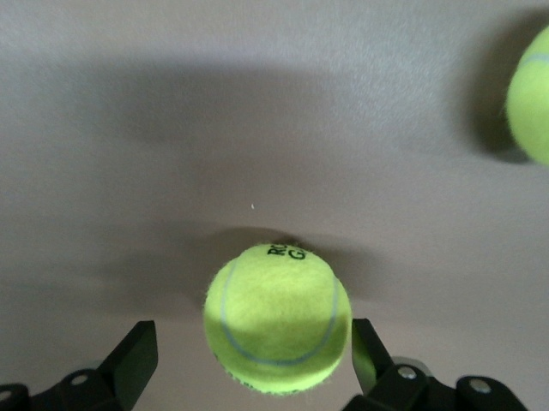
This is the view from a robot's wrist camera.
(1) Distance of the ball at (276, 318) relative to the spot at (448, 62)? Answer in centimeters. No need to be exact. Just the number.
Solution: 13
(2) How far off is the spot at (282, 38) from the spot at (514, 294)? Answer in centimeters. No need to be exact. Just the number.
Solution: 18
(3) Hey, which is nearer the camera, the spot at (496, 162) or the ball at (276, 318)?
Solution: ball at (276, 318)
(4) Give me the depth of the spot at (256, 218). Answer in centimeters. No need to be exact. Just the number.
Solution: 17
(5) Is the spot at (282, 38) more distant from the camera than 30 centimetres?
Solution: no
(6) The spot at (448, 62) and the spot at (514, 294): which of them is farther from the lens?
Solution: spot at (514, 294)
(7) Report the point-to-point distance between the spot at (100, 70) and the spot at (256, 218). Answer in centimeters. No need to be exact. Just the number.
Solution: 10
